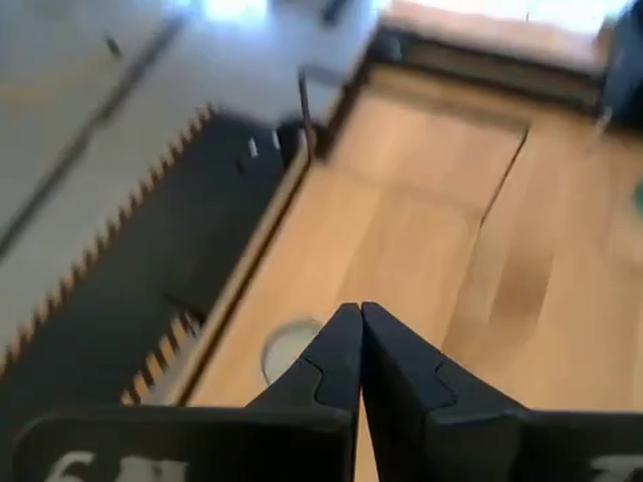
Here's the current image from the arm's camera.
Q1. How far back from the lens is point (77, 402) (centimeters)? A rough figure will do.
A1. approx. 127cm

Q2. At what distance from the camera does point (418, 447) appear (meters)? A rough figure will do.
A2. approx. 0.06m

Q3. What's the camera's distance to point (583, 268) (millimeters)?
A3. approx. 473mm

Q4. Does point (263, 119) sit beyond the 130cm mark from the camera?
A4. yes

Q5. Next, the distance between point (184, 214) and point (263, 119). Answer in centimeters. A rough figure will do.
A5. approx. 53cm

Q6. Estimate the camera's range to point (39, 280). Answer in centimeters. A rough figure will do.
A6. approx. 151cm

